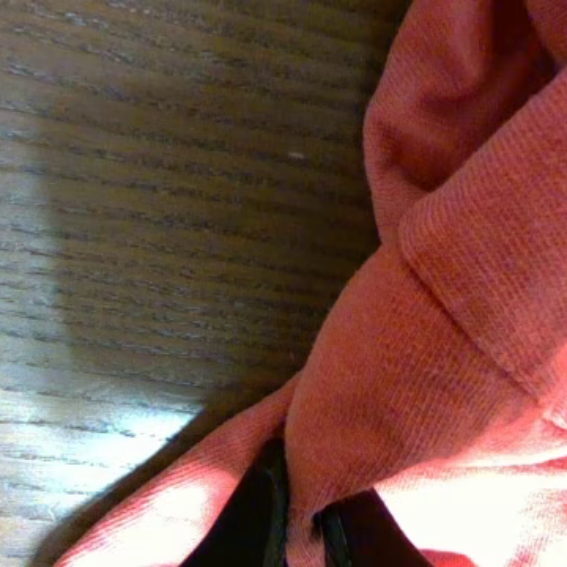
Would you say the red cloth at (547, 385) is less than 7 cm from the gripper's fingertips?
yes
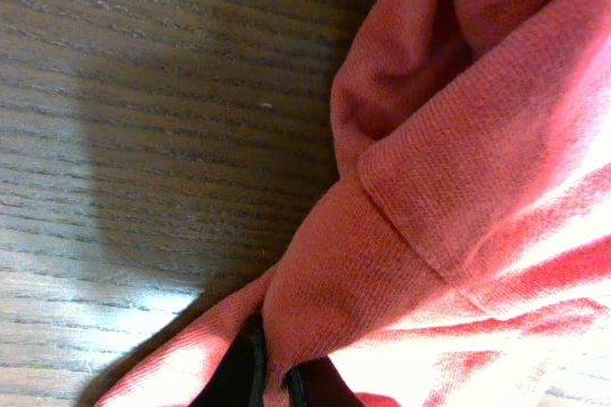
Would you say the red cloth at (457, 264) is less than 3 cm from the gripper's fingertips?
no
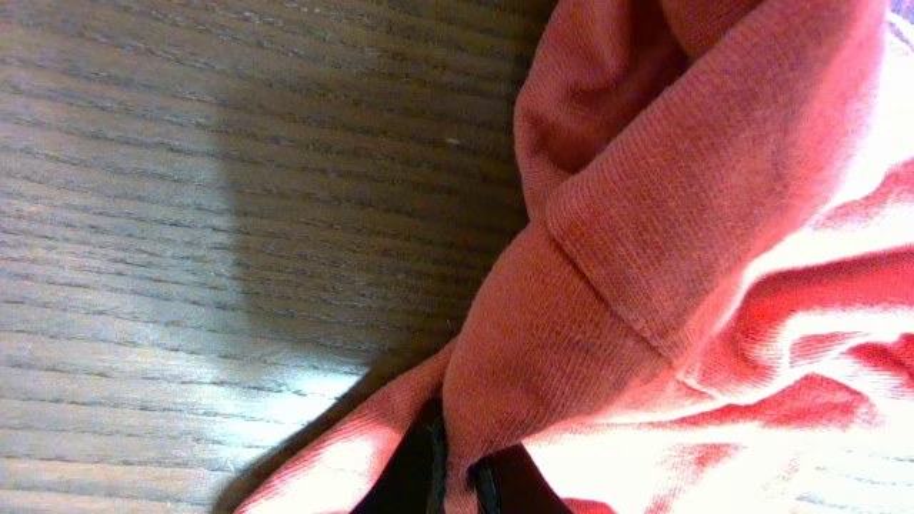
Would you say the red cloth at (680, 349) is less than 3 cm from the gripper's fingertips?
no
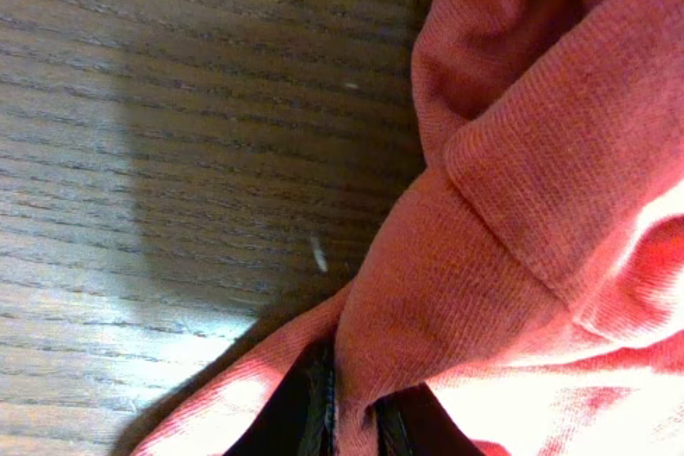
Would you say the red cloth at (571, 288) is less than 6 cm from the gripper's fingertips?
yes
